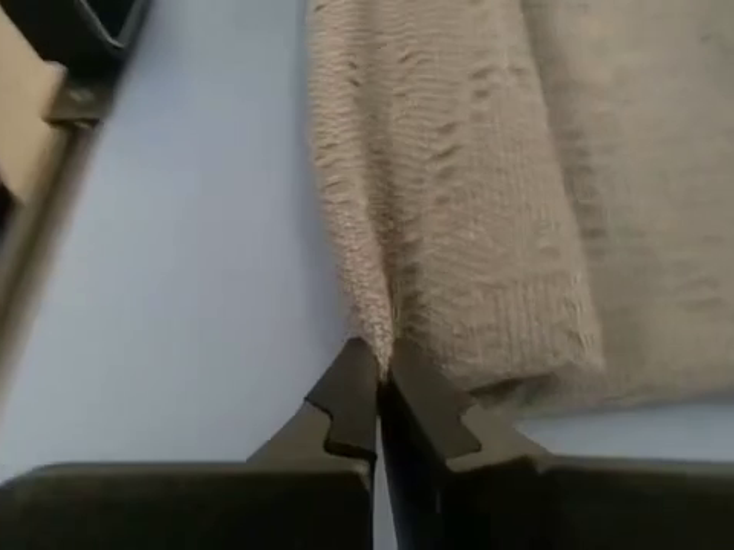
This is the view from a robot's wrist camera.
Query: Give me the range from the camera to the spot at pixel (121,127).
Result: From the viewpoint of this photo, the spot at pixel (121,127) is 18.2 cm away.
Query: Judging from the image, how far is the spot at pixel (609,258) from the spot at pixel (64,356)?
Result: The straight-line distance between the spot at pixel (609,258) and the spot at pixel (64,356) is 15.9 cm.
Query: What's the camera depth reading for the spot at pixel (256,159)?
Result: The image puts the spot at pixel (256,159) at a depth of 17.3 cm.
Query: Any idea how far the spot at pixel (132,236) is from the spot at pixel (121,127)?
Result: The spot at pixel (132,236) and the spot at pixel (121,127) are 5.3 cm apart.
Query: Could you estimate how far the spot at pixel (132,236) is from the camera?
Result: The spot at pixel (132,236) has a depth from the camera of 15.8 cm.
Query: Compute the norm of the vector from the spot at pixel (300,231) to the spot at pixel (256,159).
Result: distance from the spot at pixel (300,231) to the spot at pixel (256,159) is roughly 3.5 cm
Query: Depth reading at the spot at pixel (609,258)?
Result: The distance from the camera to the spot at pixel (609,258) is 14.3 cm.
Query: So how far away from us is the spot at pixel (64,356) in this picture?
Result: The image puts the spot at pixel (64,356) at a depth of 13.9 cm.
